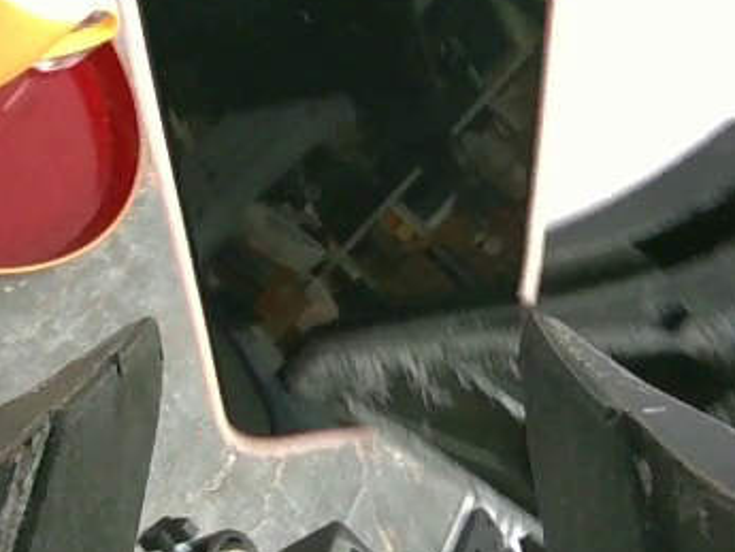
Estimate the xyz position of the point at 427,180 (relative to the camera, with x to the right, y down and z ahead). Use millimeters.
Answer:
(11, -18, 158)

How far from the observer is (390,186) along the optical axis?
0.517 feet

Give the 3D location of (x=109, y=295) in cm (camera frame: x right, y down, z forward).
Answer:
(-16.1, 1.2, 51.9)

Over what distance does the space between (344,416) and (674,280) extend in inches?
3.05

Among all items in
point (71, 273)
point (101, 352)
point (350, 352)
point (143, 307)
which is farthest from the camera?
point (143, 307)

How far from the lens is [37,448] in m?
0.089

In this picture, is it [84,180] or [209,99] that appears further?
[84,180]

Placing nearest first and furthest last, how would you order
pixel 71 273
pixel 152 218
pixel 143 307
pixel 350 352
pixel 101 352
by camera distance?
pixel 101 352, pixel 350 352, pixel 71 273, pixel 143 307, pixel 152 218

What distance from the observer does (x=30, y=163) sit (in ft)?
1.673

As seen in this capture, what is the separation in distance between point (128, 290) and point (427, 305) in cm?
39.4

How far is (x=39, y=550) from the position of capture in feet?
0.291

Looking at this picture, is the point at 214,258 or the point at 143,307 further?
the point at 143,307

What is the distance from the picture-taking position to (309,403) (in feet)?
0.601

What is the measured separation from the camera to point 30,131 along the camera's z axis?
0.522 metres

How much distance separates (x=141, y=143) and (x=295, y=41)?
0.459 meters

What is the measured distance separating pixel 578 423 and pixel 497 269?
0.067 m

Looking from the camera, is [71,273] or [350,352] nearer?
[350,352]

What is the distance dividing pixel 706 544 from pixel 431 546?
62.8cm

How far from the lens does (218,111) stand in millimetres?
141

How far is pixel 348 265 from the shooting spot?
167mm

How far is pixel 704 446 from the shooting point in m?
0.089

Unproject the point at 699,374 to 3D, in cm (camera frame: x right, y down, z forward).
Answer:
(6.9, 2.0, 17.5)

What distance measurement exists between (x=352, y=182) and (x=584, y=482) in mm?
71
